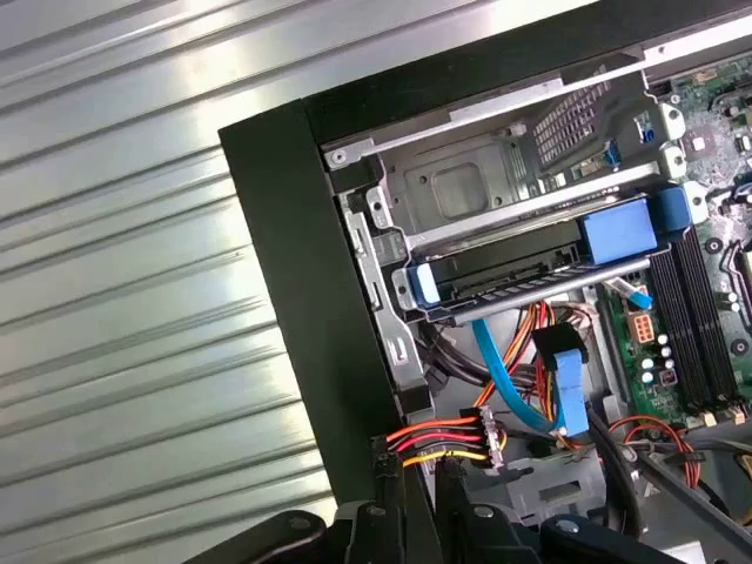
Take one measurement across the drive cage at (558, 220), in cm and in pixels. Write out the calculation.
Real size ≈ 13.7 cm
Edges: (361, 284), (681, 182)
Size in the image = sqrt((681 - 361)^2 + (284 - 182)^2) = 336 px
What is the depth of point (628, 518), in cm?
24.3
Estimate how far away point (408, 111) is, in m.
0.17
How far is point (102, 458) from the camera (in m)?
0.37
